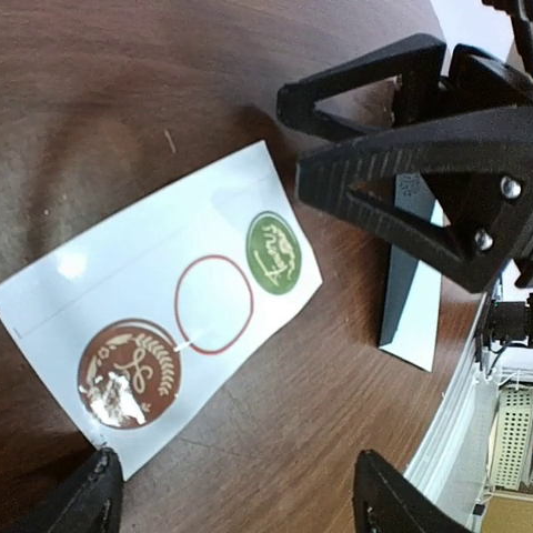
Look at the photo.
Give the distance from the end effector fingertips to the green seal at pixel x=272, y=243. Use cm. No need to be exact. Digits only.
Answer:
9
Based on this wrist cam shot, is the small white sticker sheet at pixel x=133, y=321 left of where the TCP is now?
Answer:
Yes
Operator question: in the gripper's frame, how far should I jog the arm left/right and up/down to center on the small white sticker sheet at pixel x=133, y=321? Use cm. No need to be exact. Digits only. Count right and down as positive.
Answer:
-3, -3
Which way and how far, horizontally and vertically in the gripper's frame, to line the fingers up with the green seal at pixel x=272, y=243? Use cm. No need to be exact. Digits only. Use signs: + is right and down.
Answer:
1, -4
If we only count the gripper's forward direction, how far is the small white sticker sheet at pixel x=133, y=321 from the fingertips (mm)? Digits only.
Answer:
26
